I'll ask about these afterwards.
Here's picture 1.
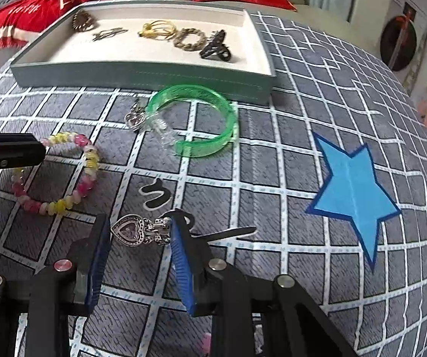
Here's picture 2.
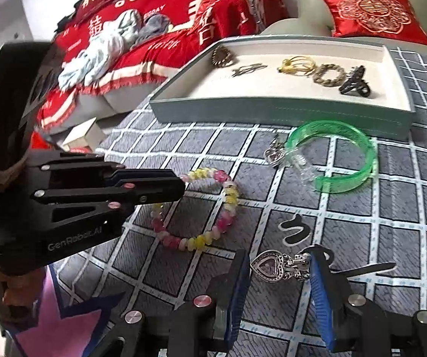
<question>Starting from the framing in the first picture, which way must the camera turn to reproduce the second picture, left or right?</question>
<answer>left</answer>
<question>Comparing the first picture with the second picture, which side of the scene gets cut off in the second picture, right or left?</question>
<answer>right</answer>
